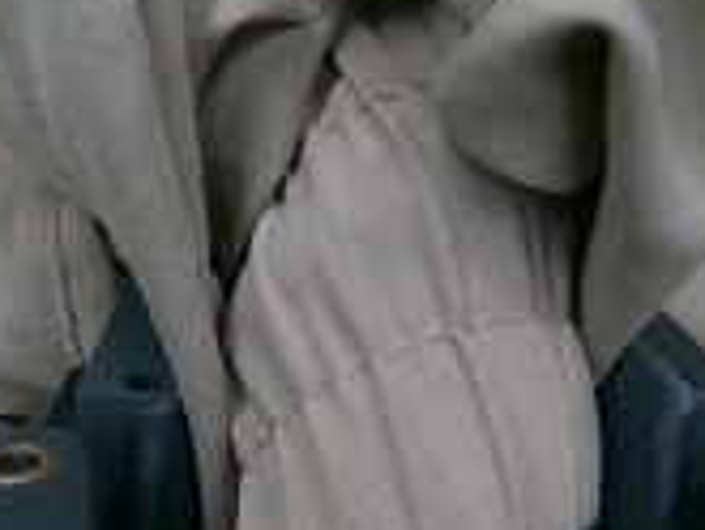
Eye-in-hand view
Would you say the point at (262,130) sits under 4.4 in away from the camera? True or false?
true

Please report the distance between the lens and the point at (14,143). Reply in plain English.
The depth at the point at (14,143) is 3.7 in.

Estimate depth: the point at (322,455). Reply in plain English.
In camera coordinates, the point at (322,455) has a depth of 2.8 in.

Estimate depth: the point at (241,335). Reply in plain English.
The point at (241,335) lies at roughly 3.1 in from the camera.

